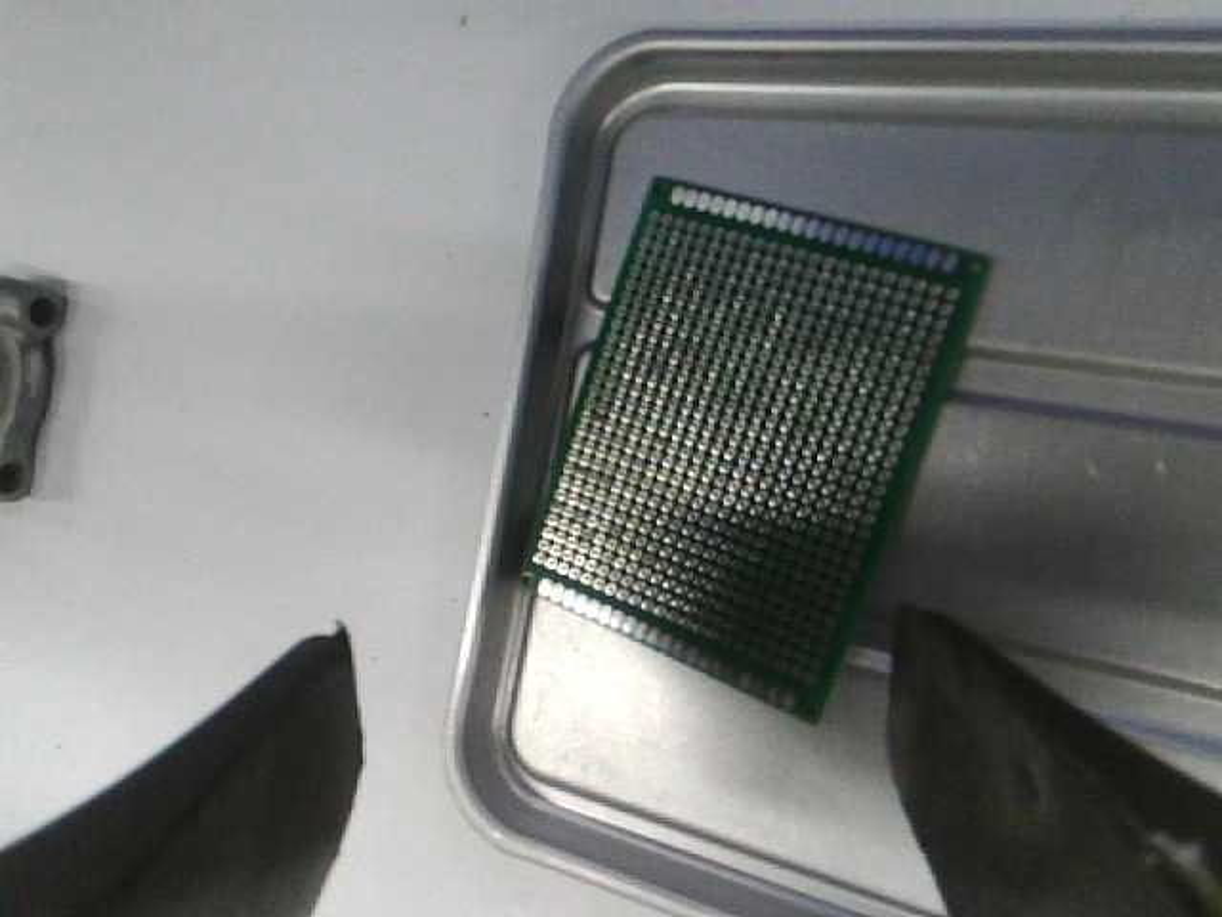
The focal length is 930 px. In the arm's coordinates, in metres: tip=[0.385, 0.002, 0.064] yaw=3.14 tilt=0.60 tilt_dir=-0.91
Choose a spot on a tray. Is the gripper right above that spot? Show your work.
Tray: pixel (1062, 526)
Going straight down, the gripper lands at: (720, 649)
Error right in the image ≈ 0.053 m
Error up in the image ≈ 0.018 m
Image right, in the arm's axes = (cos(yaw), sin(yaw)) = (cos(3.14), sin(3.14)) = (-1.000, 0.002)
Image up, in the arm's axes = (-sin(yaw), cos(yaw)) = (-0.002, -1.000)
Move = error right × image right + error up × image up = 0.053 × (-1.000, 0.002) + 0.018 × (-0.002, -1.000) = (-0.053, -0.018) m
Target = tip + move = (0.385, 0.002) + (-0.053, -0.018) = (0.332, -0.016) m
Distance to move = √((-0.053)² + (-0.018)²) = 0.056 m
Lined up (within 0.02 m)? 0.056 ≥ 0.02, so no
